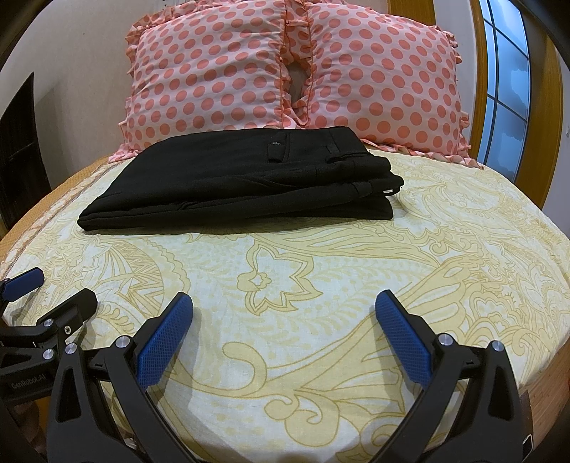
Prompt: Between the spot at pixel [295, 174] and the spot at pixel [398, 152], how far is it? Give it in cm. Spell it out.
Response: thirty-three centimetres

Prompt: Quick one: depth of the spot at pixel [286, 125]? Give it in cm. Spell it out.
Response: forty-one centimetres

Prompt: How far does the spot at pixel [217, 151] lie from the point of view of this shot? Give it in cm. Spell it out.
Response: twenty-seven centimetres

Prompt: How far does the spot at pixel [188, 239] sit from the spot at pixel [241, 87]? Give it in cm. Spell it out.
Response: thirty-eight centimetres

Prompt: distance camera the spot at pixel [295, 174]
Give it in cm. Spell it out.
Response: seventeen centimetres

Prompt: How far into the scene is the spot at pixel [188, 239], counting from the camera? Give it in cm. Spell it out.
Response: sixteen centimetres

Prompt: camera to the spot at pixel [405, 385] longer than camera to the spot at pixel [398, 152]? True or false?
Response: false

Prompt: Is the camera more than 90 centimetres away from the spot at pixel [241, 87]? True or false?
Response: false

